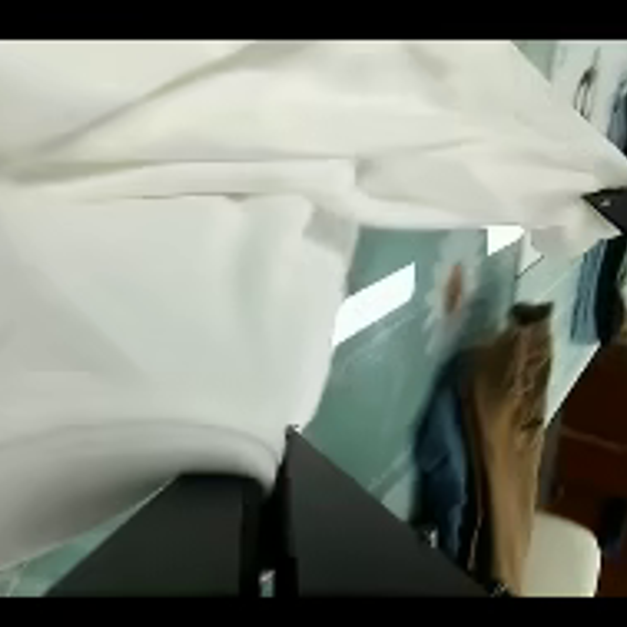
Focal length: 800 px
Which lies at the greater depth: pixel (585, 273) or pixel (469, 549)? pixel (585, 273)
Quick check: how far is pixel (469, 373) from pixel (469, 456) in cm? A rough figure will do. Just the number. 7
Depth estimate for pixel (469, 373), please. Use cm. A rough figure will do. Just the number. 68
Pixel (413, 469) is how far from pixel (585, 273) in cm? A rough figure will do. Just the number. 58
